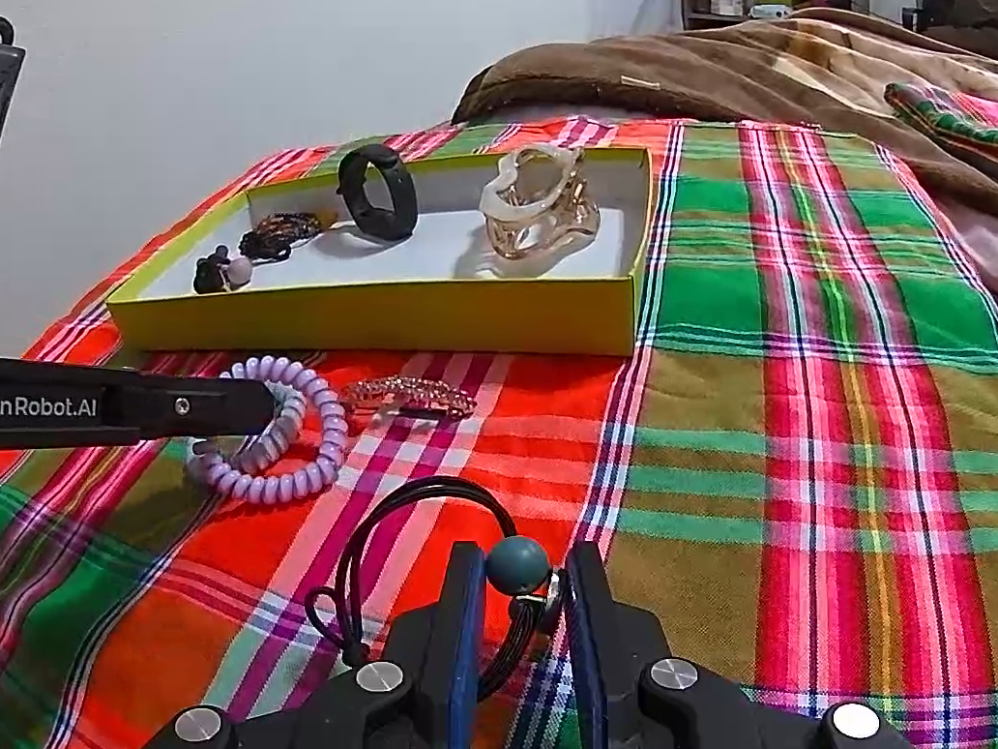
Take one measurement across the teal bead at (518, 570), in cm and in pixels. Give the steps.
Physical size ≈ 1.2 cm
Endpoints: (518, 536), (518, 595)
Size in the image = 595 − 536 = 59 px
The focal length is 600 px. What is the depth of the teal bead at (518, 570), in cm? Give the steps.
Depth = focal length × physical size / size in the image = 600 × 1.2 / 59 = 12.2 cm
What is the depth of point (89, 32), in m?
0.609
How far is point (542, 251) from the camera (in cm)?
26.1
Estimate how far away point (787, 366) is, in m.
0.202
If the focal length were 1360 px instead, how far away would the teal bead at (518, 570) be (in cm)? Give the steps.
Depth = focal length × physical size / size in the image = 1360 × 1.2 / 59 = 27.7 cm
